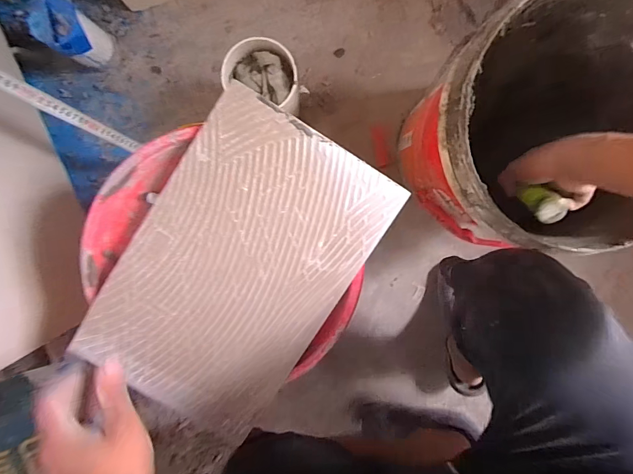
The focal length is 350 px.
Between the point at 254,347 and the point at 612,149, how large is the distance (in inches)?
16.81

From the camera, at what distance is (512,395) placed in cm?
34.1

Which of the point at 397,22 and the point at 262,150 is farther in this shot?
the point at 397,22

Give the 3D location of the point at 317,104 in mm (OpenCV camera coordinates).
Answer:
(0, -267, 705)

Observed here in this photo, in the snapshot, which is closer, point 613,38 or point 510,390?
point 510,390

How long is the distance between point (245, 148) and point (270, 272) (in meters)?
0.135

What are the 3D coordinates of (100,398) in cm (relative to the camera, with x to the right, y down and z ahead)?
(-18.3, 13.6, 30.2)

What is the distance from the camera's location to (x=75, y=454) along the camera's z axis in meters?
0.278

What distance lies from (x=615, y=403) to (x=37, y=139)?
0.958 meters

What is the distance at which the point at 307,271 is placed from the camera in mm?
388

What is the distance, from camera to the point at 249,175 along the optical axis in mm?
373

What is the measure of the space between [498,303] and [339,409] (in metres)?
0.581

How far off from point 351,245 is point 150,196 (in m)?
0.226

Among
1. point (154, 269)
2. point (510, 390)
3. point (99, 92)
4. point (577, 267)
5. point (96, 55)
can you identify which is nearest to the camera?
point (510, 390)

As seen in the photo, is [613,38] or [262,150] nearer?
[262,150]

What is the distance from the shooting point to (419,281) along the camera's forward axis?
762mm

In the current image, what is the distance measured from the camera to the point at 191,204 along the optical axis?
1.220 ft

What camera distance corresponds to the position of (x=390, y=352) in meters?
0.788

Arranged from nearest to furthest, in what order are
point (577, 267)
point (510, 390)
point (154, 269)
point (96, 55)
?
1. point (510, 390)
2. point (154, 269)
3. point (96, 55)
4. point (577, 267)

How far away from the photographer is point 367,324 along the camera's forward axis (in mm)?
768

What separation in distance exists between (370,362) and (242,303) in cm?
48.6

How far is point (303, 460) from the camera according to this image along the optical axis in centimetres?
53.0

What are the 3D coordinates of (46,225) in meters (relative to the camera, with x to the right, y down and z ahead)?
(-0.515, -0.022, 0.671)
